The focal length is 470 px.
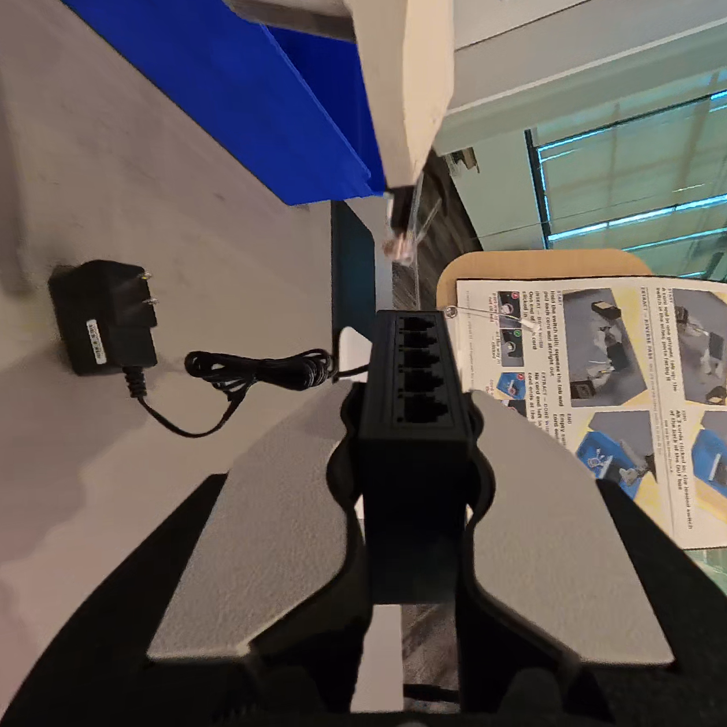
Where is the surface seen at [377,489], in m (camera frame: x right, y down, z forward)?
(0.003, 0.028, 0.097)

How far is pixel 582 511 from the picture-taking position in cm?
7.7

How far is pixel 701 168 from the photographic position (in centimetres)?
446.8

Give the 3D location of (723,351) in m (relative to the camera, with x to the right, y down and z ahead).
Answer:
(0.390, -0.009, 0.468)

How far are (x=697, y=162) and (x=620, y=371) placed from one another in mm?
5236

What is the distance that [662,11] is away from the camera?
278.6 centimetres

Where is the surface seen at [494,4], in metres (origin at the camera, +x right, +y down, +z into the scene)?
(0.826, -2.090, 3.089)

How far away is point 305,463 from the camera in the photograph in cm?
9.4

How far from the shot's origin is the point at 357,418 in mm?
118

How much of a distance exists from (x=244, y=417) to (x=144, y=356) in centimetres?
13.3

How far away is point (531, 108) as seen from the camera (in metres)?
3.351

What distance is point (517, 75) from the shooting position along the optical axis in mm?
3108

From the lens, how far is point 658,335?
1.523ft

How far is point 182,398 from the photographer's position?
1.104ft

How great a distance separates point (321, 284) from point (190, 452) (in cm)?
26.2
